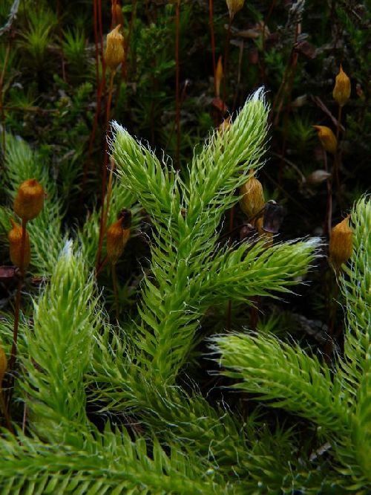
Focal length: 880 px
Prompt: What's the depth to the pale green new growth at (197, 235), in metres? Reply in plain English.
Response: Along the camera's viewing axis, the pale green new growth at (197, 235) is 0.135 meters out.

Prompt: Tell me which of the brown capsule at (340, 244) and the slender red stalk at (104, 172) is more distant from the lens. Reply in plain English.
Response: Comparing the slender red stalk at (104, 172) and the brown capsule at (340, 244), the more distant object is the slender red stalk.

Prompt: How long is it, the pale green new growth at (197, 235), in metres? Reply in plain English.
Response: The estimated length of the pale green new growth at (197, 235) is 0.046 meters.

